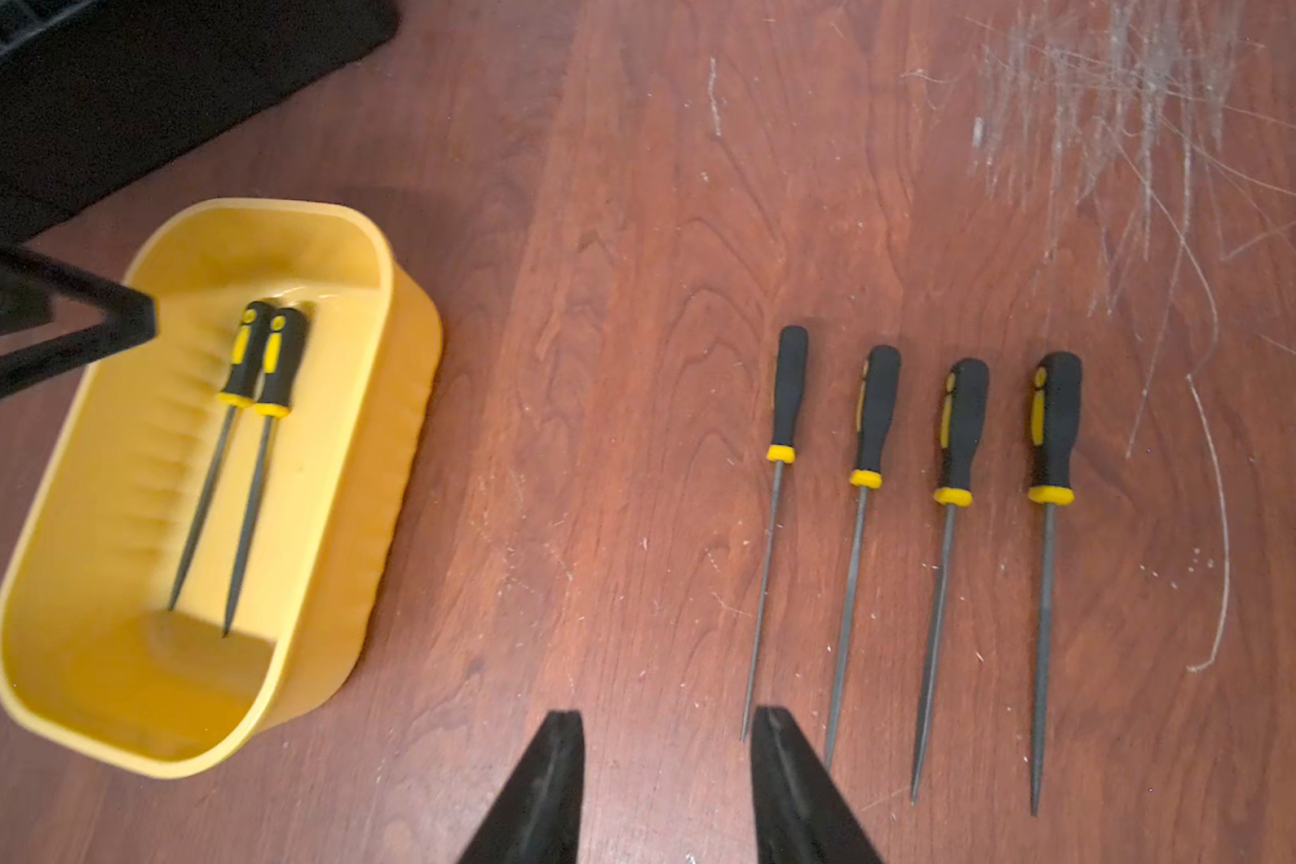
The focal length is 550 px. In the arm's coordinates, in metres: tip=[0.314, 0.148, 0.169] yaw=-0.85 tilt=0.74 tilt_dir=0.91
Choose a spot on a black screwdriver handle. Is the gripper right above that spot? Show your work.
Black screwdriver handle: at (1058, 377)
Spot straight below the gripper: (733, 652)
Offset right in the image: about 0.141 m
Offset up in the image: about 0.109 m
Image right, in the arm's axes = (cos(yaw), sin(yaw)) = (cos(-0.85), sin(-0.85)) = (0.660, -0.751)
Image up, in the arm's axes = (-sin(yaw), cos(yaw)) = (0.751, 0.660)
Move = offset right * image right + offset up * image up = 0.141 * (0.660, -0.751) + 0.109 * (0.751, 0.660) = (0.175, -0.034) m
Target = tip + move = (0.314, 0.148) + (0.175, -0.034) = (0.489, 0.114) m
Distance to move = sqrt(0.175^2 + (-0.034)^2) = 0.178 m
Lined up (within 0.02 m)? 0.178 >= 0.02, so no
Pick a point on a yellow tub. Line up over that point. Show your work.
Yellow tub: at (128, 680)
Spot straight below the gripper: (733, 652)
Offset right in the image: about -0.304 m
Offset up in the image: about -0.019 m
Image right, in the arm's axes = (cos(yaw), sin(yaw)) = (cos(-0.85), sin(-0.85)) = (0.660, -0.751)
Image up, in the arm's axes = (-sin(yaw), cos(yaw)) = (0.751, 0.660)
Move = offset right * image right + offset up * image up = -0.304 * (0.660, -0.751) + (-0.019) * (0.751, 0.660) = (-0.215, 0.216) m
Target = tip + move = (0.314, 0.148) + (-0.215, 0.216) = (0.099, 0.364) m
Distance to move = sqrt((-0.215)^2 + 0.216^2) = 0.305 m
Lined up already (within 0.02 m)? 0.305 >= 0.02, so no
